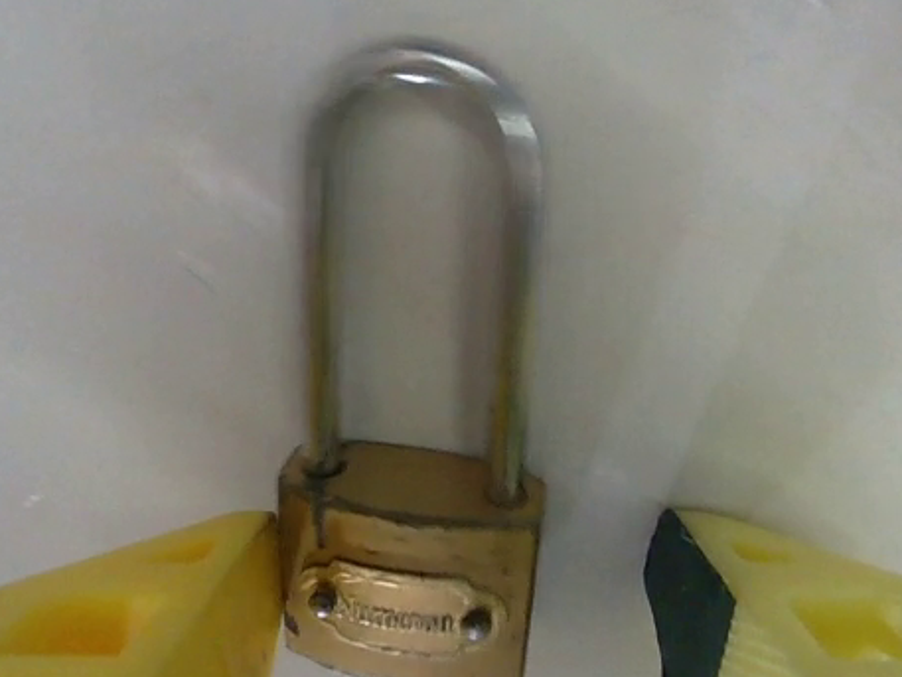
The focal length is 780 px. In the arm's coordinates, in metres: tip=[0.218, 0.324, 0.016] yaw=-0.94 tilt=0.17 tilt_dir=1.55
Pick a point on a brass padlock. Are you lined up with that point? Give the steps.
Brass padlock: pixel (409, 545)
Going straight down, the gripper lands at: (475, 551)
Error right in the picture: about -0.006 m
Error up in the picture: about 0.008 m
Picture right, in the arm's axes = (cos(yaw), sin(yaw)) = (cos(-0.94), sin(-0.94)) = (0.590, -0.808)
Picture up, in the arm's axes = (-sin(yaw), cos(yaw)) = (0.808, 0.590)
Move = error right * picture right + error up * picture up = -0.006 * (0.590, -0.808) + 0.008 * (0.808, 0.590) = (0.003, 0.010) m
Goal = tip + move = (0.218, 0.324) + (0.003, 0.010) = (0.221, 0.334) m
Length of the move = sqrt(0.003^2 + 0.010^2) = 0.010 m
Lined up (within 0.02 m)? 0.010 < 0.02, so yes
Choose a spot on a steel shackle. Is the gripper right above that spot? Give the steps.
Steel shackle: pixel (413, 66)
Going straight down, the gripper lands at: (475, 551)
Error right in the picture: about -0.007 m
Error up in the picture: about 0.057 m
Picture right, in the arm's axes = (cos(yaw), sin(yaw)) = (cos(-0.94), sin(-0.94)) = (0.590, -0.808)
Picture up, in the arm's axes = (-sin(yaw), cos(yaw)) = (0.808, 0.590)
Move = error right * picture right + error up * picture up = -0.007 * (0.590, -0.808) + 0.057 * (0.808, 0.590) = (0.042, 0.039) m
Goal = tip + move = (0.218, 0.324) + (0.042, 0.039) = (0.260, 0.363) m
Length of the move = sqrt(0.042^2 + 0.039^2) = 0.057 m
Lined up (within 0.02 m)? 0.057 >= 0.02, so no
